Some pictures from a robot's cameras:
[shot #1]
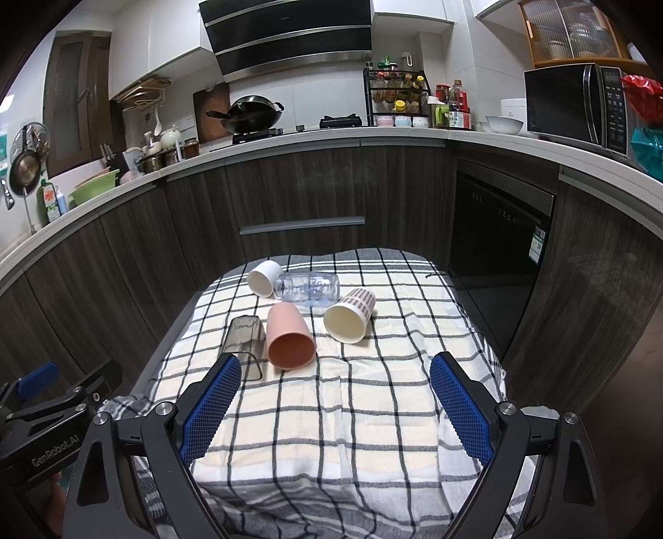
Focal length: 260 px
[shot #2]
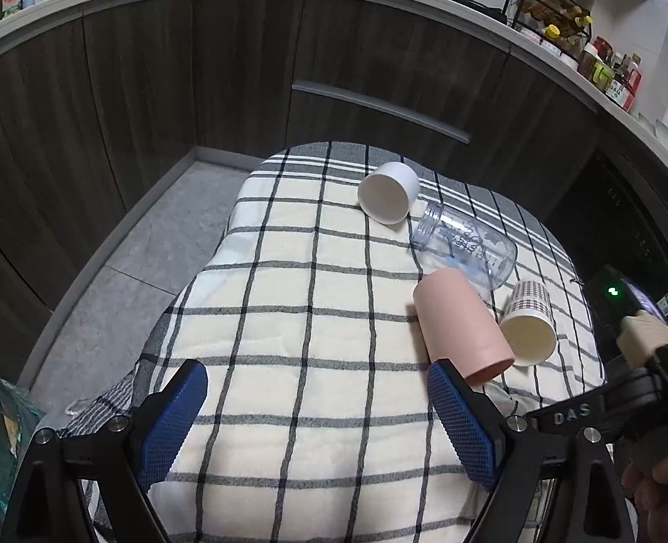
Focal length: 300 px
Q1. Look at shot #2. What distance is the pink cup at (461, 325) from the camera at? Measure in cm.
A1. 23.4

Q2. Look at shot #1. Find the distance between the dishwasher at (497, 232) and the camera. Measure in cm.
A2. 67.4

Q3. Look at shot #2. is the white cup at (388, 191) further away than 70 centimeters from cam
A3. no

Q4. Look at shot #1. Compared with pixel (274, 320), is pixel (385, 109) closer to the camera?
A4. no

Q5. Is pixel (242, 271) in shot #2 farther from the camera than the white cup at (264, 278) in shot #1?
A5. no

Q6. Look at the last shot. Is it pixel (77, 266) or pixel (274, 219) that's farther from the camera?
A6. pixel (77, 266)

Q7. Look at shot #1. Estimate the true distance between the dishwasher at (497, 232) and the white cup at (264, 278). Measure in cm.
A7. 69.3

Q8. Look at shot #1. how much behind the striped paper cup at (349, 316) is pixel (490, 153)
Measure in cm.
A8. 21.6

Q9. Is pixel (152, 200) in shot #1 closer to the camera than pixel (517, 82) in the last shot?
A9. no

